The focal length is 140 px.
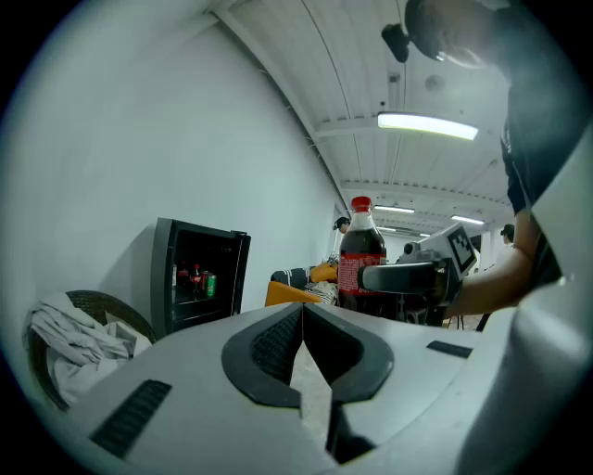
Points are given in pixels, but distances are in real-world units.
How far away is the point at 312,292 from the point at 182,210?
6.200 ft

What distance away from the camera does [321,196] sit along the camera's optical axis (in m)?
2.732

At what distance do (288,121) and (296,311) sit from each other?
2.165 m

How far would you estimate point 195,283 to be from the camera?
671 millimetres

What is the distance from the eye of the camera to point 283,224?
1797mm

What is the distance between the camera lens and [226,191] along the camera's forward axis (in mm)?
1046

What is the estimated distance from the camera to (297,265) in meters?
2.278

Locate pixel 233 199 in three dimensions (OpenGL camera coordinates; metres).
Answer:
(-0.560, 0.317, -1.114)

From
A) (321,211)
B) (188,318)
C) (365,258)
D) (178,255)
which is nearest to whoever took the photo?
(365,258)

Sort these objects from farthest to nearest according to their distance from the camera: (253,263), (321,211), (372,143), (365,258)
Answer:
1. (321,211)
2. (372,143)
3. (253,263)
4. (365,258)

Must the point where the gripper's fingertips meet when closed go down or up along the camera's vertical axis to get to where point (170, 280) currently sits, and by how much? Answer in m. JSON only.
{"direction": "down", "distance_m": 0.128}

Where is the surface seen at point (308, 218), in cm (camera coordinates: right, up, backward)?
(16.6, 31.4, -236.7)

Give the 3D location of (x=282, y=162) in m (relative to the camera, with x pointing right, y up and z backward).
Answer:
(-0.200, 0.913, -1.598)

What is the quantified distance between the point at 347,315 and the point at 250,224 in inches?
53.49

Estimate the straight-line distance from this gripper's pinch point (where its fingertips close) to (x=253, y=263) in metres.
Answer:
1.423

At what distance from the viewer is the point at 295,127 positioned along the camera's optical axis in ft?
5.565

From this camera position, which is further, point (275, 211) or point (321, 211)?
point (321, 211)

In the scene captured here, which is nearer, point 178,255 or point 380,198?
point 178,255

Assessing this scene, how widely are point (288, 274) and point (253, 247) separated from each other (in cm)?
82.6

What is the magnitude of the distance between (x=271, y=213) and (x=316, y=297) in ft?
3.512

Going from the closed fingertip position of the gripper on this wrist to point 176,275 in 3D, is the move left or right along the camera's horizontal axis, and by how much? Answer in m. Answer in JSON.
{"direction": "left", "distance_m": 0.744}

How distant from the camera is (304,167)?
2.052m

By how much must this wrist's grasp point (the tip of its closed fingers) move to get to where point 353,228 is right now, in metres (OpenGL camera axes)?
(0.065, 0.064, -0.069)

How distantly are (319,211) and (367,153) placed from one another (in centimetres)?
144.2

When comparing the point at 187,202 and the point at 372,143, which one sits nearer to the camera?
the point at 187,202

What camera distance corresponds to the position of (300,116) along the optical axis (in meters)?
1.532

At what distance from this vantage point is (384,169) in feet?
8.173
